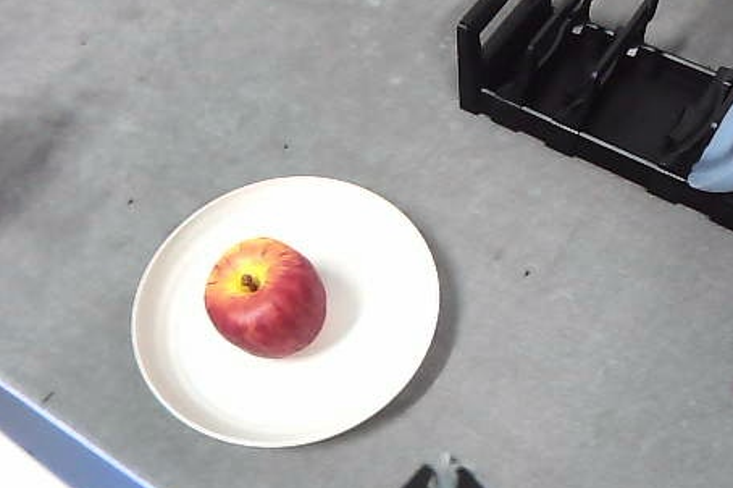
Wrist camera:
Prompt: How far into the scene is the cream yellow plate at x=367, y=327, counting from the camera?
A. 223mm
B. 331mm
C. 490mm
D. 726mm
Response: C.

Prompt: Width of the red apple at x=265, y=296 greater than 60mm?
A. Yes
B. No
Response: A.

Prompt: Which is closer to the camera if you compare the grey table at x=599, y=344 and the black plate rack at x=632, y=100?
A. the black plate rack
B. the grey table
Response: B.

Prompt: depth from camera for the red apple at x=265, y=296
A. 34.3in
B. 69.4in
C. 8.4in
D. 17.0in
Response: D.

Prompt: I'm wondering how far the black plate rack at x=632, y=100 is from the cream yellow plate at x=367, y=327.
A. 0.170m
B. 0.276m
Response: B.

